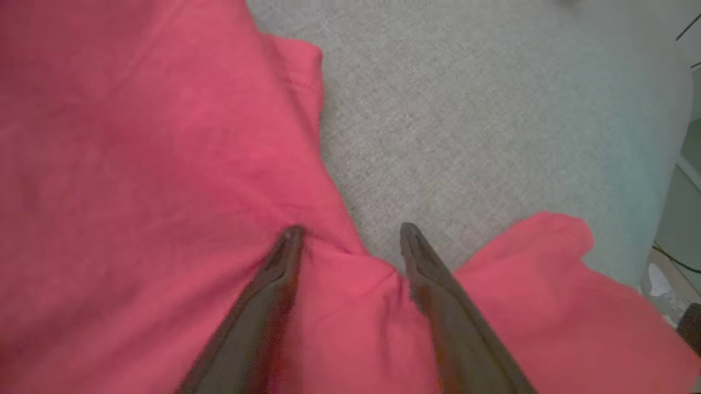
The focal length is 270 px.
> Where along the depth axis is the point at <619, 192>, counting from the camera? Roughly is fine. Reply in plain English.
It's roughly 167 millimetres from the lens.
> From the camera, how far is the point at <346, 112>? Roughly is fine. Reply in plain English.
Estimated at 117 millimetres.
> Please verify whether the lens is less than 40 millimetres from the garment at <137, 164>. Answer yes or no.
No.
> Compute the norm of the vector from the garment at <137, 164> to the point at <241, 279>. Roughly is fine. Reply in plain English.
Just about 52 millimetres.
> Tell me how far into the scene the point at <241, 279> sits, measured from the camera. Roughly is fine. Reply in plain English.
The point at <241, 279> sits about 87 millimetres away.
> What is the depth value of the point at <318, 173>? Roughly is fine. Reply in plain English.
I'd estimate 92 millimetres.
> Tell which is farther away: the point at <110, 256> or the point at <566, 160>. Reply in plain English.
That would be the point at <566, 160>.
